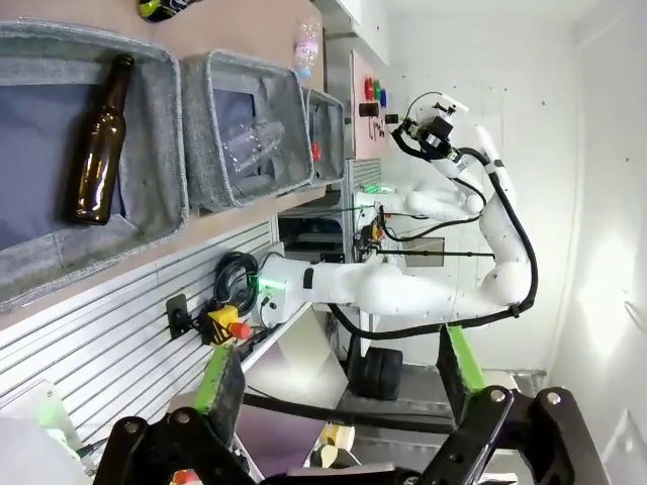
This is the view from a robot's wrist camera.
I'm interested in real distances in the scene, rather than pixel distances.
Question: Give an estimate of the distance between the spot at x=612, y=423 and the spot at x=393, y=80. Tell me briefly.
Answer: 11.3 feet or so.

Question: Give an estimate of the distance between the spot at x=322, y=173 and the spot at x=551, y=224. Tell me briefly.
Answer: 9.5 feet or so.

Question: Give an estimate of the distance between the spot at x=57, y=184 and the spot at x=315, y=206. Tell me briefly.
Answer: 5.9 feet or so.

Question: At what distance from the camera does the spot at x=393, y=80 appear? Tell me briefly.
Answer: 10.4 feet.

Question: Can you tell how far the spot at x=322, y=173 is from the camera? Tell me briefly.
Answer: 3.4 feet.

Question: please estimate depth for the spot at x=612, y=423
Tell me briefly.
Answer: Its depth is about 6.0 feet.

Question: From the camera's point of view, which is nearer: the spot at x=315, y=206 or the spot at x=551, y=224? Tell me briefly.
Answer: The spot at x=315, y=206.

Question: Checking: how far is the spot at x=560, y=166 from my camera right now? Tell me briefly.
Answer: Its depth is about 9.2 feet.

